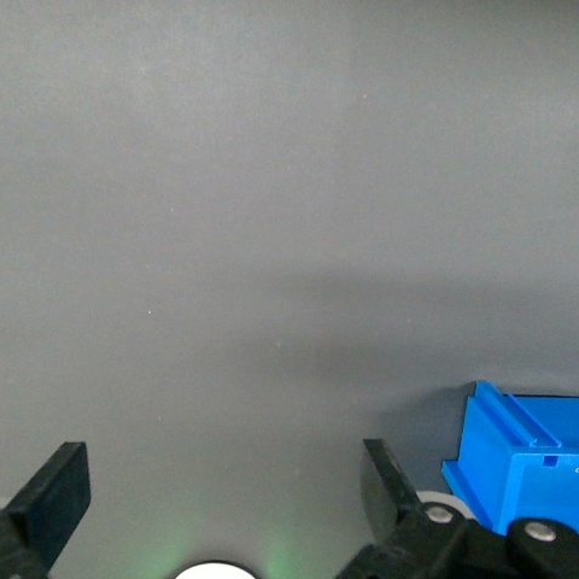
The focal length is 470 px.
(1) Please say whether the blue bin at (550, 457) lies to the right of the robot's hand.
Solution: yes
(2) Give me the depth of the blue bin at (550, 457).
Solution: Maybe 44.1 cm.
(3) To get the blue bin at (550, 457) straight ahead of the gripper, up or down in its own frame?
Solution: Move the gripper down.
